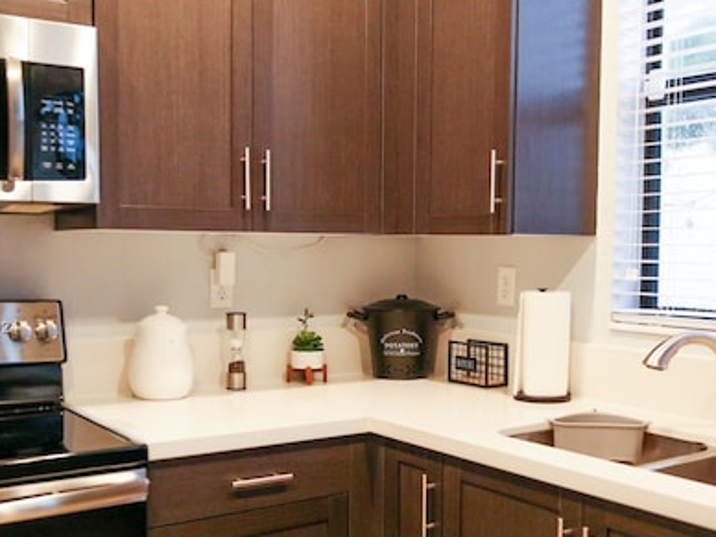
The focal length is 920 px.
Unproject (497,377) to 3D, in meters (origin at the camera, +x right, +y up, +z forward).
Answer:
(0.41, -0.32, 2.70)

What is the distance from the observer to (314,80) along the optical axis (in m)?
2.54

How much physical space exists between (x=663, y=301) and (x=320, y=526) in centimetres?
109

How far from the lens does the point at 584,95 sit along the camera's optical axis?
2493 mm

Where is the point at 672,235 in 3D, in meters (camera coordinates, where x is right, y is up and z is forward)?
(0.83, 0.09, 2.42)

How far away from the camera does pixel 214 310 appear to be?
269cm

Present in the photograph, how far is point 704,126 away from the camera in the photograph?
7.70ft

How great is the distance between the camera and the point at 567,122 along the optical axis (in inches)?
96.8

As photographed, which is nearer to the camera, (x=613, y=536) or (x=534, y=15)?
(x=613, y=536)

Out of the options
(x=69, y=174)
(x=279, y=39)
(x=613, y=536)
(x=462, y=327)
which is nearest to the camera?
(x=613, y=536)

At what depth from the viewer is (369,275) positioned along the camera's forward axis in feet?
9.88

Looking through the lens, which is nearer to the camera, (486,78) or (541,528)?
(541,528)

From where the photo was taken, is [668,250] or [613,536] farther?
[668,250]

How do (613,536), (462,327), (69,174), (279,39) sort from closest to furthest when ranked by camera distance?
1. (613,536)
2. (69,174)
3. (279,39)
4. (462,327)

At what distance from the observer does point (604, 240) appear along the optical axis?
2.51 metres

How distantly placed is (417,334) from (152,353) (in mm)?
832

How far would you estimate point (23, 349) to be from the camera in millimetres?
2255

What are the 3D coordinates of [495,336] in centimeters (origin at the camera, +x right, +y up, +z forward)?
(42, -21, 280)

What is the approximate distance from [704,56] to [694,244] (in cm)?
48

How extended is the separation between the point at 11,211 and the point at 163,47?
55 cm

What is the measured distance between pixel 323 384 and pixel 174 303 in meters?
0.51

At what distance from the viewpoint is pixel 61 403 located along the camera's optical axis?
2321 millimetres

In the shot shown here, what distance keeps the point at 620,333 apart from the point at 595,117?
0.59 metres
